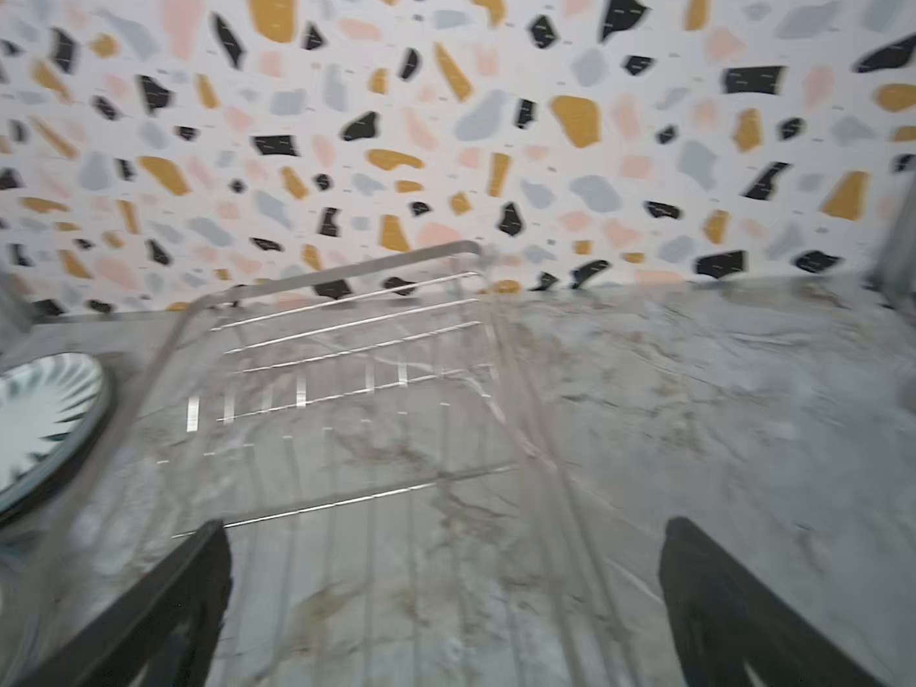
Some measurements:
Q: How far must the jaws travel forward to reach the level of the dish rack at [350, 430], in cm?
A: 26.6 centimetres
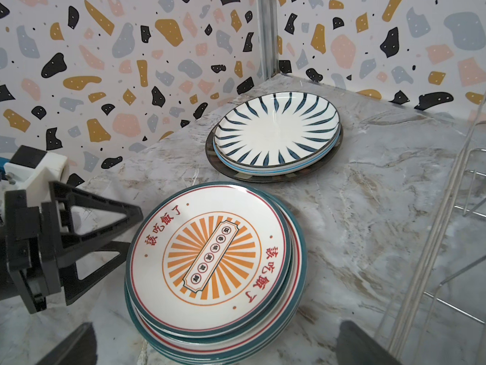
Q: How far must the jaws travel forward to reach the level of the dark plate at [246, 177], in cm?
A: 26.6 centimetres
